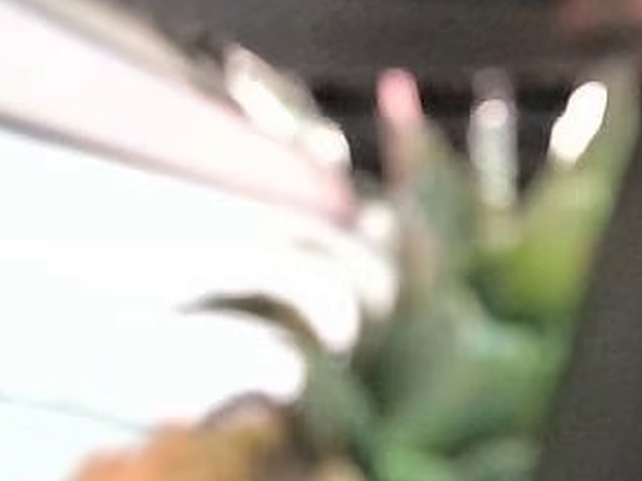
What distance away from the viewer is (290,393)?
0.092 meters

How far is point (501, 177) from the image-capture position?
0.361 ft

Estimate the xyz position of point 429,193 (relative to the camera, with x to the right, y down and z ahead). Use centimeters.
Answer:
(1.7, -0.8, 10.5)

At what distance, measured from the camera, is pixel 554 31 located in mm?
58

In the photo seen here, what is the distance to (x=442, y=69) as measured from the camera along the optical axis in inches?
2.65

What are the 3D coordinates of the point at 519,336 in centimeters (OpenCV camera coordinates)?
(3.0, 1.5, 9.7)

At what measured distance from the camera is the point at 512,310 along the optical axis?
113 millimetres

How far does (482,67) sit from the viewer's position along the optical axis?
0.215ft

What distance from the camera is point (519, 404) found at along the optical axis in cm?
9.7

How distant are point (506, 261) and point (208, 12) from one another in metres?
0.068

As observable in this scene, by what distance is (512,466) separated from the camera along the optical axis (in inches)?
3.74

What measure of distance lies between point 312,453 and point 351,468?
0.014 metres

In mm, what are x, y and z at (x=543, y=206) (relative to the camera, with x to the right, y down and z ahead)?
(38, -6, 109)

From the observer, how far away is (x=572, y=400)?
0.061 m
